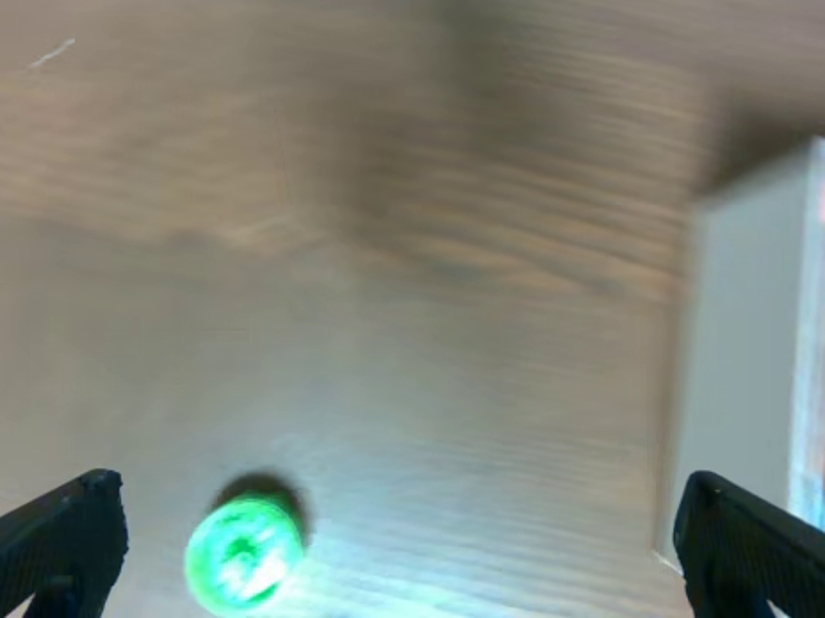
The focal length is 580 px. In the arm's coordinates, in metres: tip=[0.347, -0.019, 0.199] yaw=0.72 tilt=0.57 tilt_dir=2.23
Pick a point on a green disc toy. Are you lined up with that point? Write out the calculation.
Green disc toy: pixel (243, 547)
Going straight down, the gripper lands at: (373, 406)
Gap right in the image ≈ -0.062 m
Gap up in the image ≈ -0.066 m
Image right, in the arm's axes = (cos(yaw), sin(yaw)) = (cos(0.72), sin(0.72)) = (0.752, 0.659)
Image up, in the arm's axes = (-sin(yaw), cos(yaw)) = (-0.659, 0.752)
Move = gap right * image right + gap up * image up = -0.062 * (0.752, 0.659) + (-0.066) * (-0.659, 0.752) = (-0.003, -0.090) m
Goal = tip + move = (0.347, -0.019) + (-0.003, -0.090) = (0.344, -0.109) m
Distance to move = sqrt((-0.003)^2 + (-0.090)^2) = 0.090 m
Lined up (within 0.02 m)? 0.090 >= 0.02, so no
